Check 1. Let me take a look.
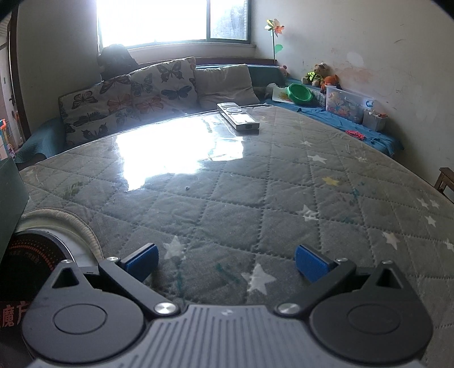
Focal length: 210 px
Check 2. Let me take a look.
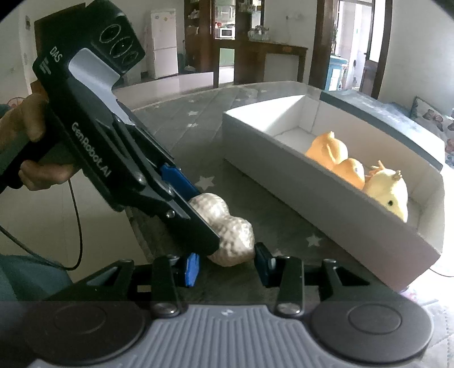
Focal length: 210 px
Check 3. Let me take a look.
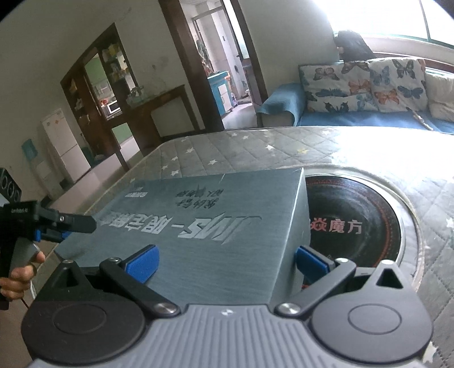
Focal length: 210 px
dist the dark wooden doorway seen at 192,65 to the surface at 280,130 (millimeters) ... 2058
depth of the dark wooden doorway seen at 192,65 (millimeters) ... 2035
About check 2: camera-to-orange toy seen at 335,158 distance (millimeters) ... 229
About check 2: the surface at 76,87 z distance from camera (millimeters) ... 80
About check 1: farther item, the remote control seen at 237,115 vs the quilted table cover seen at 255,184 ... remote control
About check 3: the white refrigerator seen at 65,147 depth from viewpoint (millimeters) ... 2924
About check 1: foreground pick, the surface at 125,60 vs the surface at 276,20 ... surface at 125,60
